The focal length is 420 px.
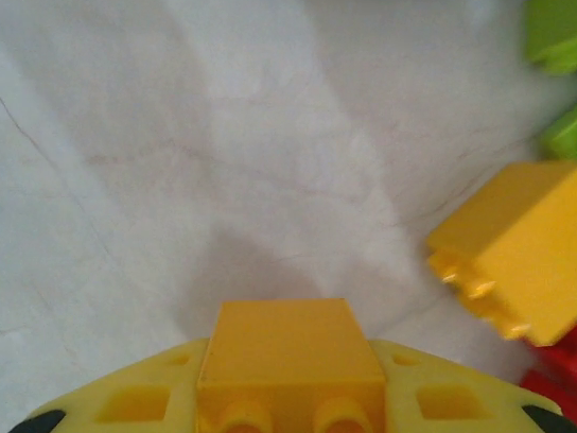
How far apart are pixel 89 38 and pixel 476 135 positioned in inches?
4.80

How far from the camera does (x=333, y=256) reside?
13.3 cm

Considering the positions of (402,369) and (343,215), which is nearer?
(402,369)

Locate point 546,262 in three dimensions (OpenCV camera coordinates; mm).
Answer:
(66, 12, 106)

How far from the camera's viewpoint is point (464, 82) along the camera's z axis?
0.427ft

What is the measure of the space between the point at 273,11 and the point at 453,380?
10.8cm

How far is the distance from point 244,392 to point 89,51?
0.346 ft

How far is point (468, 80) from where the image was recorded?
130mm

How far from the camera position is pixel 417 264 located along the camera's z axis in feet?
0.45

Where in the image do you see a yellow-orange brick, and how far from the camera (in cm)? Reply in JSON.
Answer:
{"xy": [292, 358], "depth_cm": 7.4}

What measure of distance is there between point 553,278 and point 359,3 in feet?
0.31

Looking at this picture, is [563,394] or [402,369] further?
[563,394]

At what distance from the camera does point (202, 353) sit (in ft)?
0.28

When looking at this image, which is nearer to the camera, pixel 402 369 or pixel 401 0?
pixel 402 369

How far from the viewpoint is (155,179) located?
0.12 meters

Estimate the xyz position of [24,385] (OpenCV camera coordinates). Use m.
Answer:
(-0.081, 0.052, 0.128)

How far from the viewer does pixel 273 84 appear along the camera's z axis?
0.410 ft

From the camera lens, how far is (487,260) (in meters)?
0.10
